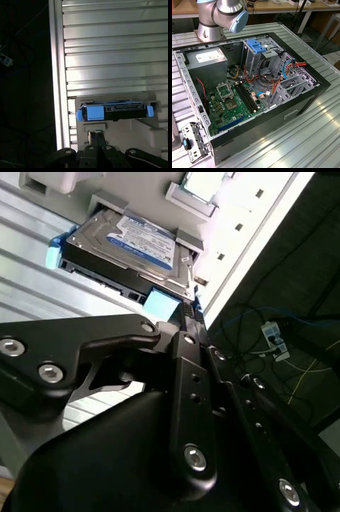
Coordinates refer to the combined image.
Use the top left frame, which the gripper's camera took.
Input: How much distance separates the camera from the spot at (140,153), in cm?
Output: 10.2cm.
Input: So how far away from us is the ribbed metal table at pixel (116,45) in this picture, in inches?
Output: 14.9in.
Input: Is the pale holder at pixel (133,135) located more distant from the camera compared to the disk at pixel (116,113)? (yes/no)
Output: Yes.
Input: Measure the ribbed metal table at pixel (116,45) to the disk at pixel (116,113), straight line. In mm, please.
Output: 227mm.
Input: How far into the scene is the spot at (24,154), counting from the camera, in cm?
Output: 117.1cm.
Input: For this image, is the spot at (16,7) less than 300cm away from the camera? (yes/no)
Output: Yes.
